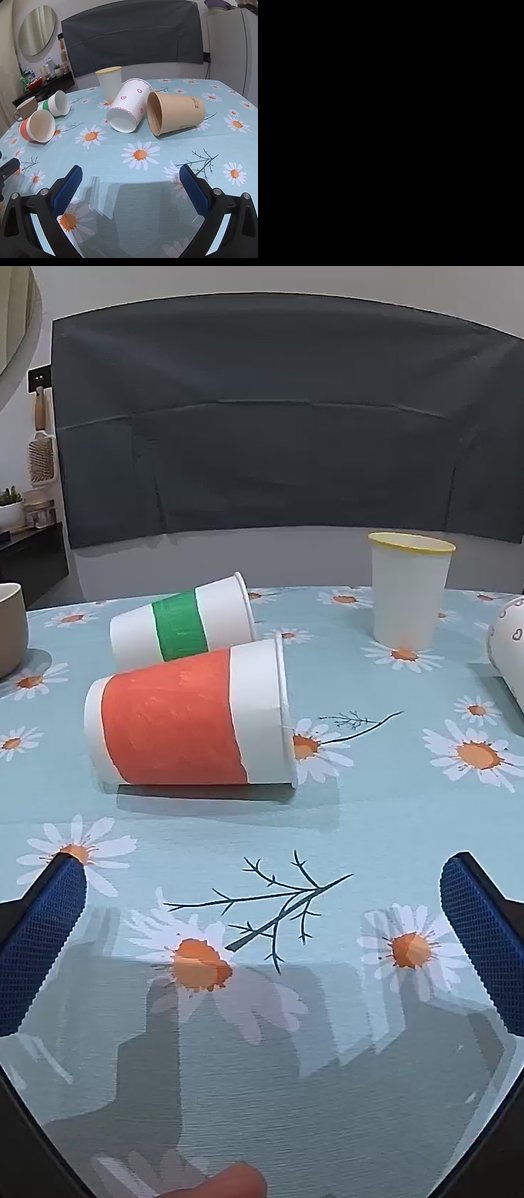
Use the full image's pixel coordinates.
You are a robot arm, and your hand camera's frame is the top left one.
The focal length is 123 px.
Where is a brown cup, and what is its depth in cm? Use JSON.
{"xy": [177, 113], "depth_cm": 15.8}
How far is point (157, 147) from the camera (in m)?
0.18
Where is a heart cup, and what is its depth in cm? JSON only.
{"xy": [129, 107], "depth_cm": 18.3}
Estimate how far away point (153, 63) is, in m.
0.85
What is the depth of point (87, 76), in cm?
96.2
